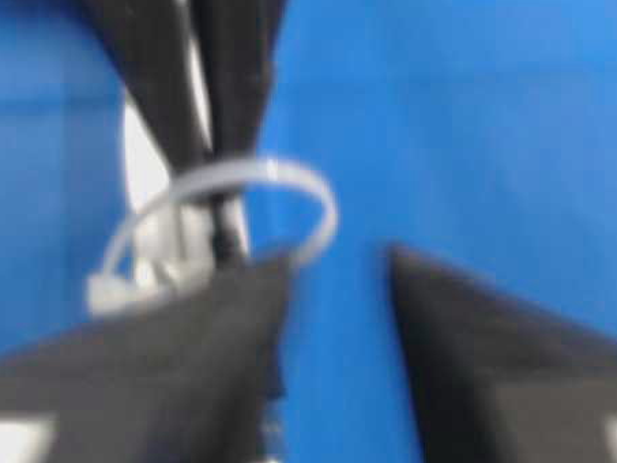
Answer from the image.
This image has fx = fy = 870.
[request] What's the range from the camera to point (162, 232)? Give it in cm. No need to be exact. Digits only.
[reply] 23
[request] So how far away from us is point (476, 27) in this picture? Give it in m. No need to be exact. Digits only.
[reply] 0.32
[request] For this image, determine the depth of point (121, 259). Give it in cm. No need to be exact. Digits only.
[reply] 24
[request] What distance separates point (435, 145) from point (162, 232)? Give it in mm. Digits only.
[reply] 98
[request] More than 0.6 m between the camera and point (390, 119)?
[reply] no
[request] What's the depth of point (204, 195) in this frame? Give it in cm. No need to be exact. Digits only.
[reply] 19
